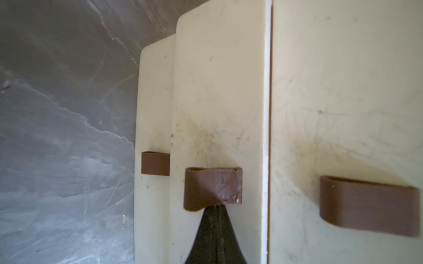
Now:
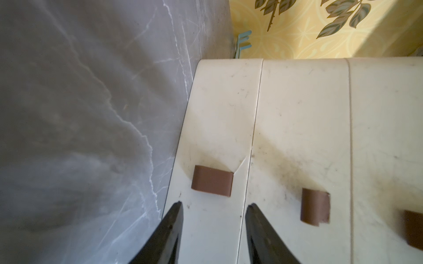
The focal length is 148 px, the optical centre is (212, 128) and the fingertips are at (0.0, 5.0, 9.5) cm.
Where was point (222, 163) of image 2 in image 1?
[164, 146]
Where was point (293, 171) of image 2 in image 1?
[207, 146]
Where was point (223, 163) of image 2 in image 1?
[165, 146]
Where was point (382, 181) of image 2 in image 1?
[302, 144]
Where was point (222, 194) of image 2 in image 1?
[164, 174]
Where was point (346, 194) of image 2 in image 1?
[258, 166]
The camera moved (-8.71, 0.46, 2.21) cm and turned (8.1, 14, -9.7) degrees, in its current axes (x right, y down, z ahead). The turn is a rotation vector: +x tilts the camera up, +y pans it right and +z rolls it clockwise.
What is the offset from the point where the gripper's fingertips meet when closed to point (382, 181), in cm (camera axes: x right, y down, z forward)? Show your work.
Same point in image 1: (302, 144)
Lens distortion: small
With the camera's turn undone = (302, 144) rotated by (-8.1, -14, 9.7) degrees = (255, 174)
Disparity in x = 255 - 382 = -127 px
Pixels from centre = 255 - 212 = 43 px
Depth = (focal length * move right - pixels from centre * move ahead) / disparity = (148 * (-8.71) - 43 * 2.21) / (-127) = (-1289.08 - 95.03) / (-127) = -1384.11 / (-127) = 10.9 cm
Right of the camera: about 12.6 cm
Down from the camera: about 3.7 cm
Offset = (right, down, depth) - fingertips = (12.6, 3.7, 10.9) - (0.0, 5.0, 9.5) = (12.6, -1.3, 1.4) cm
Between the fingers? no
